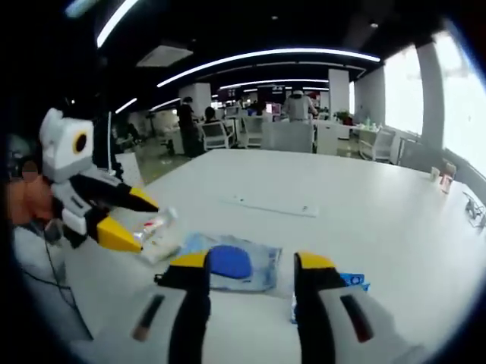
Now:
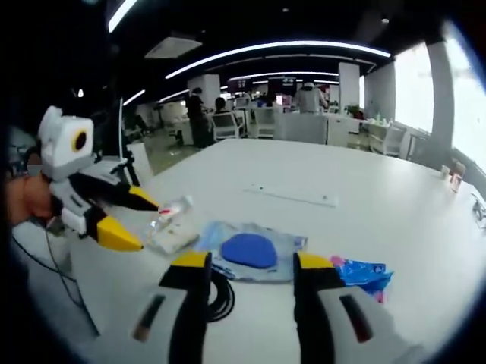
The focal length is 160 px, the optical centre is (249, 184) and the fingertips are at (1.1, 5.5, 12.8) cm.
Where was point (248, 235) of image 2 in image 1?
[226, 247]
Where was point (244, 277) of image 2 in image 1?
[220, 287]
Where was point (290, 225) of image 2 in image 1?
[267, 237]
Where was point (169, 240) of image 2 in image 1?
[153, 250]
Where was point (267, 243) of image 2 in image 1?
[243, 255]
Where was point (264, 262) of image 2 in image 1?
[239, 273]
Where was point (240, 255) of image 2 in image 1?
[217, 265]
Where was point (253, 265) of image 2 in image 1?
[228, 275]
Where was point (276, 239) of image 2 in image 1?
[252, 250]
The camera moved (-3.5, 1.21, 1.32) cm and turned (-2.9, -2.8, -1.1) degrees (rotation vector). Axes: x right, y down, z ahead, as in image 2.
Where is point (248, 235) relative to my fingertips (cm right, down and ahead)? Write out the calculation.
Match in image 1: (226, 247)
Lens distortion: too large to triangulate
Estimated depth ≈ 31.7 cm
Right of the camera ≈ -0.2 cm
Down from the camera ≈ 10.6 cm
From the fingertips = (right, down, depth) − fingertips = (-0.2, 10.6, 31.7) − (1.1, 5.5, 12.8) = (-1.3, 5.1, 18.9) cm
Between the fingers? no
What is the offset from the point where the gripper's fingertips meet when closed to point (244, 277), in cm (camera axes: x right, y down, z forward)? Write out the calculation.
Match in image 1: (220, 287)
Lens distortion: too large to triangulate
Estimated depth ≈ 23.7 cm
Right of the camera ≈ -0.8 cm
Down from the camera ≈ 16.0 cm
From the fingertips = (right, down, depth) − fingertips = (-0.8, 16.0, 23.7) − (1.1, 5.5, 12.8) = (-1.9, 10.5, 10.9) cm
Between the fingers? no
